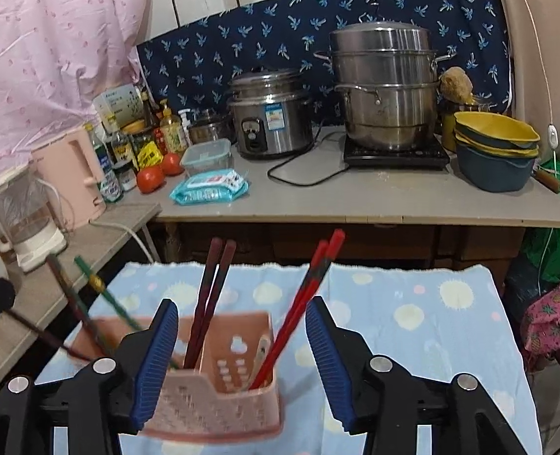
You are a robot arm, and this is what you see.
What's the camera's distance to point <388, 235>? (in meters) Number only.
=> 0.716
Camera-wise, point <487, 301> or point <208, 383>, which is closer?
=> point <208, 383>
Next, the distance between point <69, 61> and point <208, 383>. (in meters) Number only.
=> 1.136
i need the depth for point <226, 82>
(in meters) Number only.
=> 1.111
Estimate the camera's range to point <421, 34>. (in meters) Number only.
=> 0.570
